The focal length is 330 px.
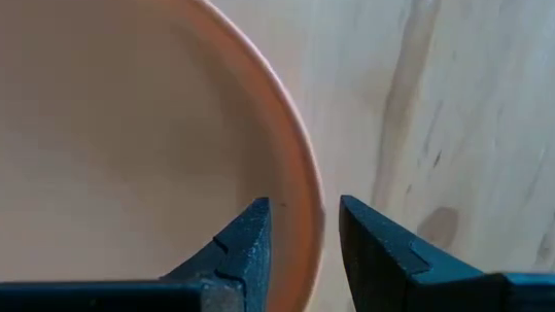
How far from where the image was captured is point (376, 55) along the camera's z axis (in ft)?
0.389

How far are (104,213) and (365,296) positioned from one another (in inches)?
4.00

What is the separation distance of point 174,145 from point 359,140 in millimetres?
69

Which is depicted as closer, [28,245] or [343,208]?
[343,208]

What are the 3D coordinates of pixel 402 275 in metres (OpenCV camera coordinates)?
(0.024, 0.023, 0.063)

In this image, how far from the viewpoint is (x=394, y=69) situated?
120 mm

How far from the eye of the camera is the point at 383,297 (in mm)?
72

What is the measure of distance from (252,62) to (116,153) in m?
0.061

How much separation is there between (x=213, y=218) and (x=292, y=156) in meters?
0.041

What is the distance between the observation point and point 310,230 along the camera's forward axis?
0.125m

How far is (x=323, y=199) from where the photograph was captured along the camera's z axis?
12.4 cm

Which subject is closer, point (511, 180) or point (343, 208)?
point (343, 208)

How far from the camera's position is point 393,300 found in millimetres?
67

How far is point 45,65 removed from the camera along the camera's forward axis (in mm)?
113

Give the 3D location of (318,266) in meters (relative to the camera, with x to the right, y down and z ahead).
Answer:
(0.016, 0.042, 0.128)

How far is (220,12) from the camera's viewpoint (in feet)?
0.358

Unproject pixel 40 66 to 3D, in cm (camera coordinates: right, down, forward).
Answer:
(-8.1, -3.1, 11.3)

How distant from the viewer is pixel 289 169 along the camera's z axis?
12.1 centimetres

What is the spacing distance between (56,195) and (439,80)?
15.0cm

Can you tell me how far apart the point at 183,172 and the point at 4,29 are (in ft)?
0.245

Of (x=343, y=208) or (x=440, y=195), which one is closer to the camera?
(x=343, y=208)
